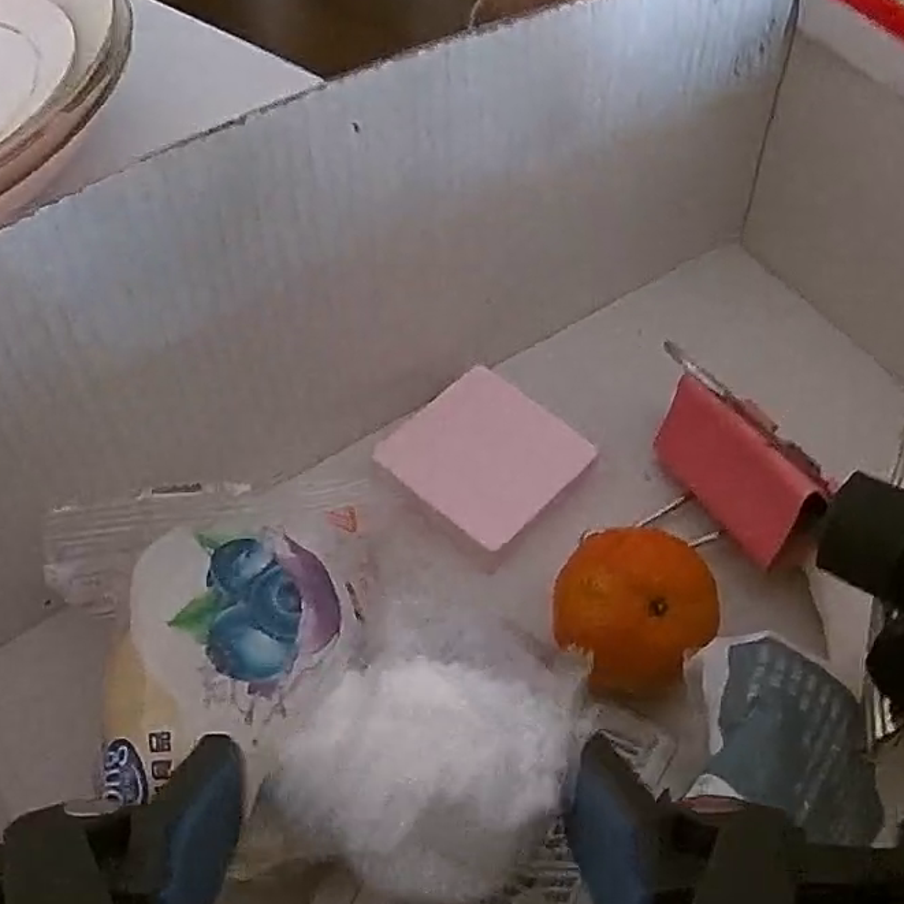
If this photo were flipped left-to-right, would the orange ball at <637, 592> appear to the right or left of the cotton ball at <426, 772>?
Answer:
Left
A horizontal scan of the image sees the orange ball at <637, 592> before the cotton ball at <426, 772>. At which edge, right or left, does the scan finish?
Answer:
Left
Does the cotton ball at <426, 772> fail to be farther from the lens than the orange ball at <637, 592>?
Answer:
Yes
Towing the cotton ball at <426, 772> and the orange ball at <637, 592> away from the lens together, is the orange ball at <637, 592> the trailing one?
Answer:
No
